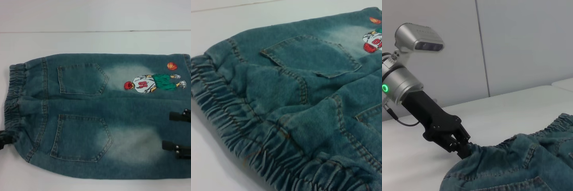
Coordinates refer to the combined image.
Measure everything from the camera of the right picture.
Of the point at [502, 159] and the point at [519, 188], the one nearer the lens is the point at [519, 188].
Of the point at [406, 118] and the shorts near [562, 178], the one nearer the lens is the shorts near [562, 178].
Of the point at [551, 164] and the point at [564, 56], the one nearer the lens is the point at [551, 164].
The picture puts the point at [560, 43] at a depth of 39 inches.
